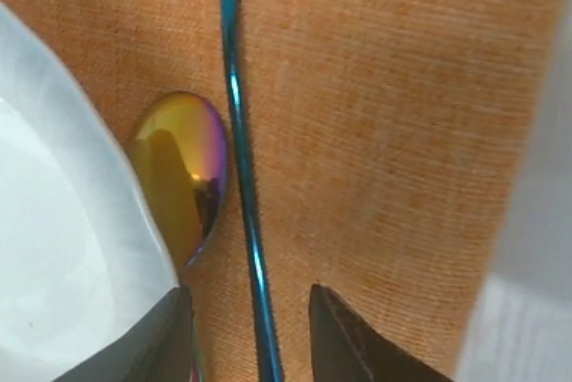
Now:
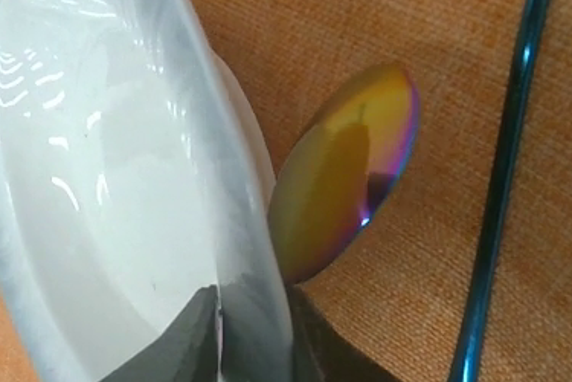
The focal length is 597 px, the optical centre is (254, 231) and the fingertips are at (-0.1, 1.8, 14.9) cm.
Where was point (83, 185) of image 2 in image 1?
out of view
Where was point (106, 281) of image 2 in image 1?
out of view
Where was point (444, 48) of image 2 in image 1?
[187, 76]
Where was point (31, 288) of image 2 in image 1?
out of view
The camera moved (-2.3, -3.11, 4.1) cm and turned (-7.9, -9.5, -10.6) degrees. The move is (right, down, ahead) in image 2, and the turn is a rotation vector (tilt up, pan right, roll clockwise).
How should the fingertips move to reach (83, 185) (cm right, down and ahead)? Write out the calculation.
Same point in image 1: out of view, so can't triangulate
Depth ≈ 22.1 cm
Right of the camera = (x - centre x) × depth / focal length = (83 - 254) × 22.1 / 597 = -6.3 cm
Down from the camera = (y - centre y) × depth / focal length = (185 - 231) × 22.1 / 597 = -1.7 cm
Offset = (right, down, depth) - fingertips = (-6.3, -1.7, 22.1) - (-0.1, 1.8, 14.9) = (-6.2, -3.5, 7.2) cm
Would the fingertips close on that exact spot? no
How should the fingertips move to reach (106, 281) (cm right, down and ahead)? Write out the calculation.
Same point in image 1: out of view, so can't triangulate
Depth ≈ 22.8 cm
Right of the camera = (x - centre x) × depth / focal length = (106 - 254) × 22.8 / 597 = -5.7 cm
Down from the camera = (y - centre y) × depth / focal length = (281 - 231) × 22.8 / 597 = 1.9 cm
Offset = (right, down, depth) - fingertips = (-5.7, 1.9, 22.8) - (-0.1, 1.8, 14.9) = (-5.6, 0.1, 7.9) cm
Would the fingertips close on that exact spot? no
